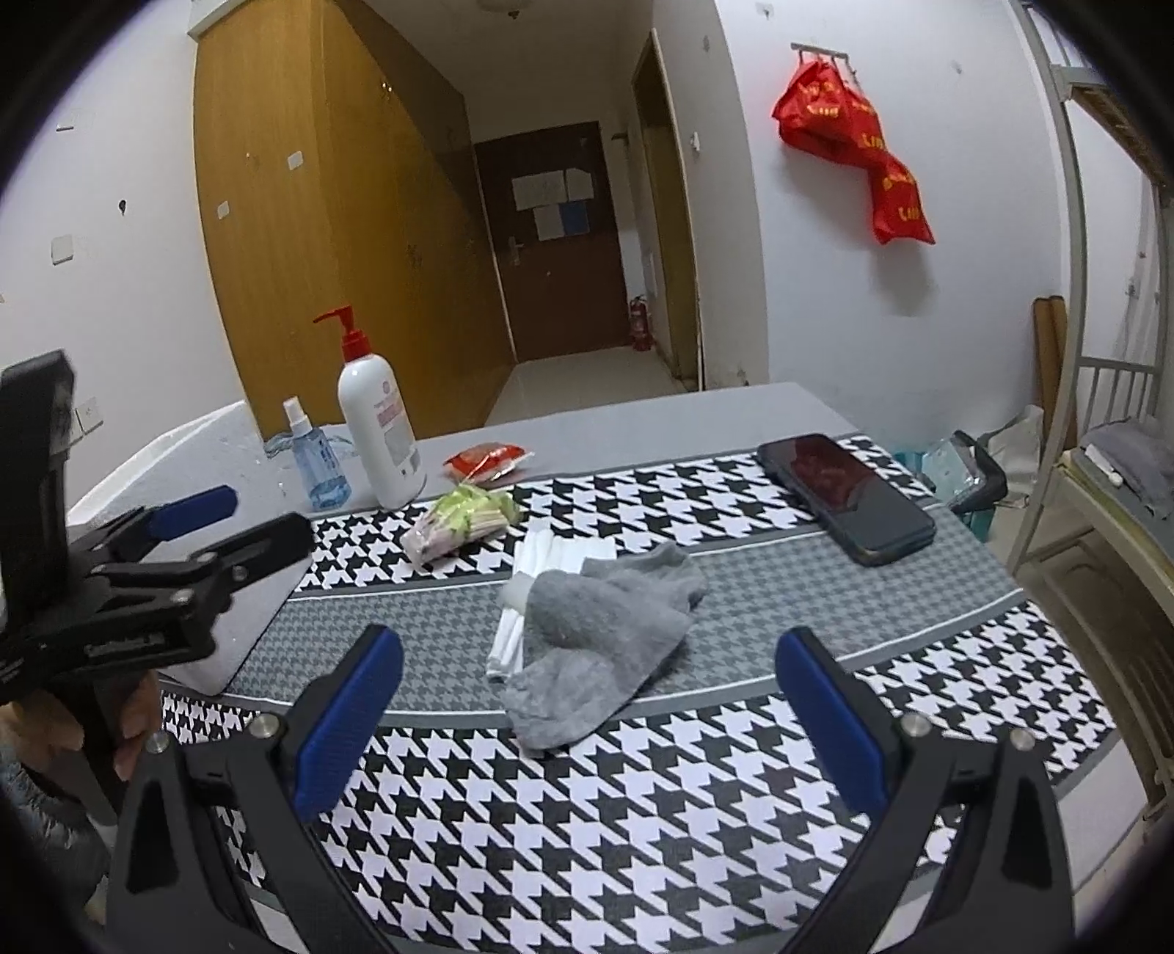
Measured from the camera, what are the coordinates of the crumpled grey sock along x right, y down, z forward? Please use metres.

[0.010, 0.070, 0.209]

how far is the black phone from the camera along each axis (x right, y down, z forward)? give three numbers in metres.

[0.189, -0.002, 0.293]

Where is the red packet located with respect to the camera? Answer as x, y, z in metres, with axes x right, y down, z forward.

[-0.093, -0.036, 0.407]

